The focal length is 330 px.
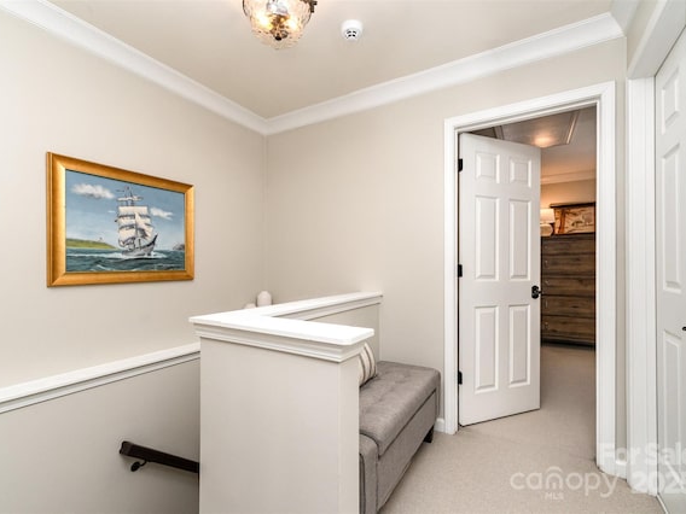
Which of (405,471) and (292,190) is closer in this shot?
(405,471)

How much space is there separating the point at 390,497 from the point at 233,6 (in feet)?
9.08

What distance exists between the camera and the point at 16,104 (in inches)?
65.1

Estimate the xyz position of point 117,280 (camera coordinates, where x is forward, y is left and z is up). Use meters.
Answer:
(2.06, 1.43, -0.15)

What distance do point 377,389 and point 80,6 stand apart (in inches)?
106

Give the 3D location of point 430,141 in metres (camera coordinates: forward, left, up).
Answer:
(2.48, -0.65, 0.86)

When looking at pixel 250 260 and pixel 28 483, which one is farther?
pixel 250 260

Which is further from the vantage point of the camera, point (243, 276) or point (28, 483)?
point (243, 276)

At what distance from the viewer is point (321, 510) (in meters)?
1.12

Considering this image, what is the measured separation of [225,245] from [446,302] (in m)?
1.87

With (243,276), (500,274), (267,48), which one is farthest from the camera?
(243,276)

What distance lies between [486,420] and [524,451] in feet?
1.30

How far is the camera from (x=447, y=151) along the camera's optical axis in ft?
7.88

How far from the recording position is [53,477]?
1.68 m

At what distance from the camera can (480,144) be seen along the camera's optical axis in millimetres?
2509

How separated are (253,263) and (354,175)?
1.26 metres

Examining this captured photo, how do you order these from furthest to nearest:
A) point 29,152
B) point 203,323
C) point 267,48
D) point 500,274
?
point 500,274, point 267,48, point 29,152, point 203,323

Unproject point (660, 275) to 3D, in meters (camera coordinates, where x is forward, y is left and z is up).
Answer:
(1.69, -1.59, -0.09)

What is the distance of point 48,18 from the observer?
1751 millimetres

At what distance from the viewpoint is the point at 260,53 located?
2185mm

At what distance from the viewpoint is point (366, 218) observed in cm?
275

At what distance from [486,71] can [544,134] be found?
126 centimetres

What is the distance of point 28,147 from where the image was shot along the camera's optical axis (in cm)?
169
